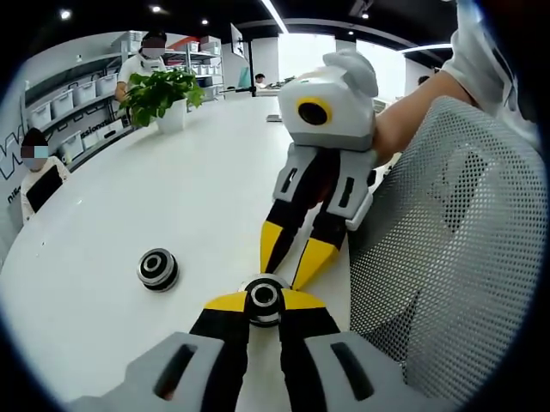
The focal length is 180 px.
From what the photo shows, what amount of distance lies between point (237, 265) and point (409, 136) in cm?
24.8

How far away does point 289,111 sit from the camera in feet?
0.426

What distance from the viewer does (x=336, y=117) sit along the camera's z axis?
4.54 inches

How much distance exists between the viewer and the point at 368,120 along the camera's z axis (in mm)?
111

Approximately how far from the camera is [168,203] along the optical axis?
0.808ft

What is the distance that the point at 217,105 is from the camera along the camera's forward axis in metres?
1.212

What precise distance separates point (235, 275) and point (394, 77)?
5872mm

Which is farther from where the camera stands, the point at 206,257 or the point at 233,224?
the point at 233,224

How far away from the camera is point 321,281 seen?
0.151 meters

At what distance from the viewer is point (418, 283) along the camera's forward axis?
10.3 cm

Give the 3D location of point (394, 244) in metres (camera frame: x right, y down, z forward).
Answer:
(0.120, 0.035, 0.148)

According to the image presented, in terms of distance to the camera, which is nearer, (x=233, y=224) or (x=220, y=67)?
(x=233, y=224)

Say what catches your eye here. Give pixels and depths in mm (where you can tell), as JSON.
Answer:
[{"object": "wheel", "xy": [159, 269], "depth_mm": 137}, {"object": "mesh chair", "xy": [447, 241]}]

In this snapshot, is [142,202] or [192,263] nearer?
[192,263]

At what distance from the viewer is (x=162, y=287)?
0.444 ft

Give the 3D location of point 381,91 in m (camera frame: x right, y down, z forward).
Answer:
(3.029, -3.299, 3.611)

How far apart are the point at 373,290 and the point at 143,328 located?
221mm

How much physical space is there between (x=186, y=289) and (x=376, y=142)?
23.6 cm
